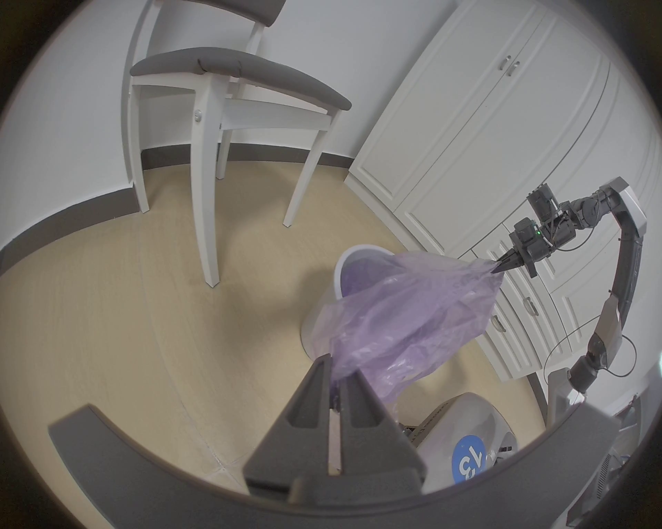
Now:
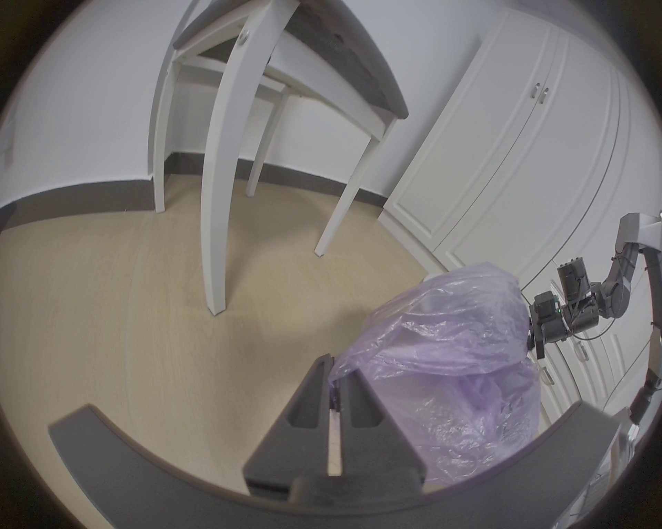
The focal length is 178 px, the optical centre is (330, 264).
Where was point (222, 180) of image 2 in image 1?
[207, 204]
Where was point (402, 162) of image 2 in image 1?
[367, 125]
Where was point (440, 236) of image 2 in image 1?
[399, 197]
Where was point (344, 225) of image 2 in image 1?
[310, 193]
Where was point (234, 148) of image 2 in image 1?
[211, 184]
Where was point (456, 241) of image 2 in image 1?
[413, 202]
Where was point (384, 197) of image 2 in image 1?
[350, 159]
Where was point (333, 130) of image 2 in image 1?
[294, 102]
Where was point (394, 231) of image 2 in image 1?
[359, 194]
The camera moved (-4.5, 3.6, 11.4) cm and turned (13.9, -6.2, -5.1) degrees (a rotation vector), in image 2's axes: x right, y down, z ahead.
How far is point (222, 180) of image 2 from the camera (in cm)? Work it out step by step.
Match in image 1: (207, 204)
Lens distortion: too large to triangulate
Depth ~ 14.7 cm
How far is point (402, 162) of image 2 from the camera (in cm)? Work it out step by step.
Match in image 1: (367, 125)
Lens distortion: too large to triangulate
Depth ~ 107.5 cm
